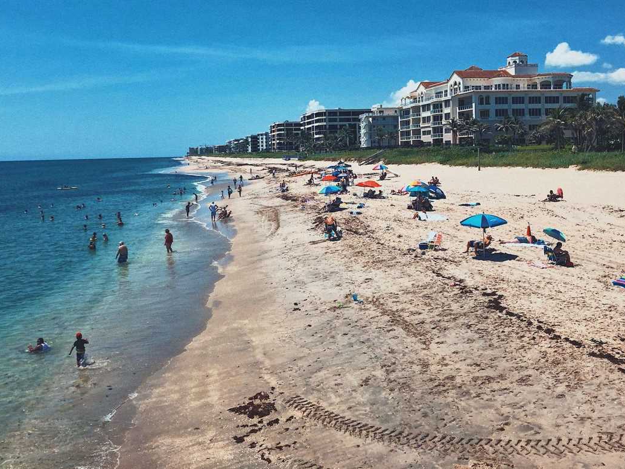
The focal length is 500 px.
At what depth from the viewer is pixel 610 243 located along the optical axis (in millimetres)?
18326

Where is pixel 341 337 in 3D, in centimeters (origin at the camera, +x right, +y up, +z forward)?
(73, -260, 1260)

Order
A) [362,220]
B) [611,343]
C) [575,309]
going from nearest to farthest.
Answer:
[611,343] < [575,309] < [362,220]

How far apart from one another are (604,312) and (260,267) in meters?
13.8

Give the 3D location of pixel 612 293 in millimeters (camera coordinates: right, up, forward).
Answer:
(7878, -1556, 12873)

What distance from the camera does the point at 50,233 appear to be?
39.3 m

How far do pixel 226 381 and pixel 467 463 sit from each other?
5.86 metres

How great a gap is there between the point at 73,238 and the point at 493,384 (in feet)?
111

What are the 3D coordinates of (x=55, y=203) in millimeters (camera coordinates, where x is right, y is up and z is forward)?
(-34215, 4180, 67108)

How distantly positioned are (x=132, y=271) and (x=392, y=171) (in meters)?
42.4

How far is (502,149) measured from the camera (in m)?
67.5

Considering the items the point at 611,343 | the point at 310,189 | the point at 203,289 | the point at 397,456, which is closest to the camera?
the point at 397,456

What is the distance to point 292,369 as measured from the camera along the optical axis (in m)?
11.3

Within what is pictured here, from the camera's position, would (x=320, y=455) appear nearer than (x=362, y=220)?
Yes

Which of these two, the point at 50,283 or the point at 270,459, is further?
the point at 50,283

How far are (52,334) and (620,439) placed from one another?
15.4 meters

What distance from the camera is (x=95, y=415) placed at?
1064cm

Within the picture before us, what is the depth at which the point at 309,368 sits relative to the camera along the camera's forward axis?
11.1 meters

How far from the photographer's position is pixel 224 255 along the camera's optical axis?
26215mm

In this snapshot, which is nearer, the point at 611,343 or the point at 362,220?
the point at 611,343

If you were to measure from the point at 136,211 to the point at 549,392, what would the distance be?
48454 mm

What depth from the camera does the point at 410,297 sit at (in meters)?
14.5

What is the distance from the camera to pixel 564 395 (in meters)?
8.44
